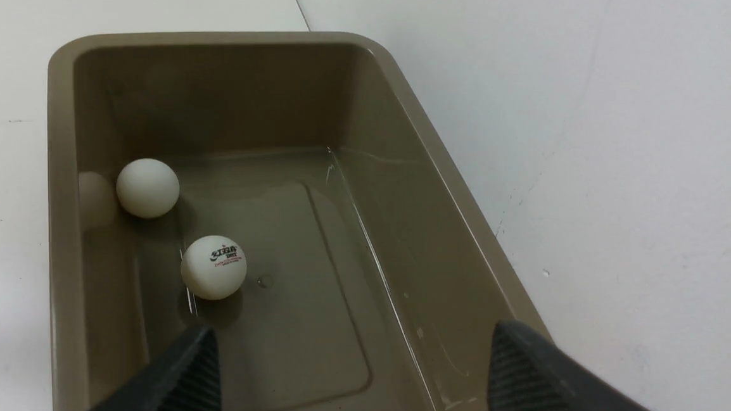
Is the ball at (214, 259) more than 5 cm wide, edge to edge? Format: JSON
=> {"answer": false}
